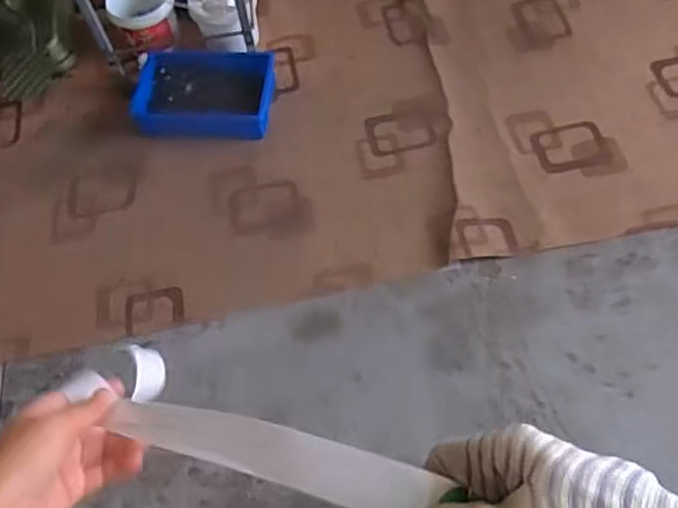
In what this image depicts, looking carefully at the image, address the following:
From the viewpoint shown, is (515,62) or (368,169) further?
(515,62)

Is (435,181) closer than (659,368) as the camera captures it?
No

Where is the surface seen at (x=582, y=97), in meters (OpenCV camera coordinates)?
(0.637, -0.409, 1.752)

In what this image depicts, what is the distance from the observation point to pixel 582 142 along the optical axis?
1681 mm

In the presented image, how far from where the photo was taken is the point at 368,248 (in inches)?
61.26

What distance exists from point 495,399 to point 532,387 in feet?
0.260

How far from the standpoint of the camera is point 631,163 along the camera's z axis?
65.45 inches

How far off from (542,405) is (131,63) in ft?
4.480

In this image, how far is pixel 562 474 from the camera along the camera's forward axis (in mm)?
275

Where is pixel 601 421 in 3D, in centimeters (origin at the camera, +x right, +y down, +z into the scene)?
(51.2, 32.6, 130.3)

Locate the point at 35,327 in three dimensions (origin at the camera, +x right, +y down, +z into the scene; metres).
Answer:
(-0.687, 0.166, 1.513)

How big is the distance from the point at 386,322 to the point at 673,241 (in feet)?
2.403

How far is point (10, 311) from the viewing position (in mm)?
1534

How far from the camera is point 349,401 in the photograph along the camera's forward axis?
4.512ft

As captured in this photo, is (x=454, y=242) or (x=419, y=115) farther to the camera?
(x=419, y=115)

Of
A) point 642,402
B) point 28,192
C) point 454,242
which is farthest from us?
point 28,192

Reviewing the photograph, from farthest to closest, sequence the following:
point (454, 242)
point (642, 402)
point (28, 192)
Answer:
point (28, 192)
point (454, 242)
point (642, 402)

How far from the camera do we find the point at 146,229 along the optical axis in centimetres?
164.2

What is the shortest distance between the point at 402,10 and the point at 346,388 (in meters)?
1.151

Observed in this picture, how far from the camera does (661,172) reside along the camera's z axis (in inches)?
64.55

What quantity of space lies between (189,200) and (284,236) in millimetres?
271

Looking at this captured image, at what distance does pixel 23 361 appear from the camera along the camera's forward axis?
4.828ft

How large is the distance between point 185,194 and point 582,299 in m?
0.982
